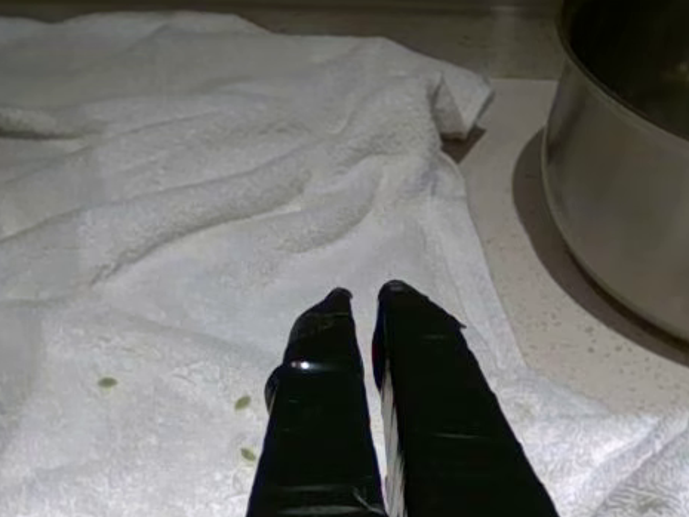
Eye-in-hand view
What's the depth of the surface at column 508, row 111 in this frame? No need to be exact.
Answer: 56cm
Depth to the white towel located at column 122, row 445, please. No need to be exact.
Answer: 38cm
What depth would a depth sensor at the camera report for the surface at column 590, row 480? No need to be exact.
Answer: 31cm
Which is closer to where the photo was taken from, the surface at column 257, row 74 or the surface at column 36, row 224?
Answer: The surface at column 36, row 224
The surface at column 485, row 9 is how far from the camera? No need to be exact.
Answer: 64cm
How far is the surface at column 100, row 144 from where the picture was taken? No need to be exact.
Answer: 54cm
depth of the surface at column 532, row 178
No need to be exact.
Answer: 51cm
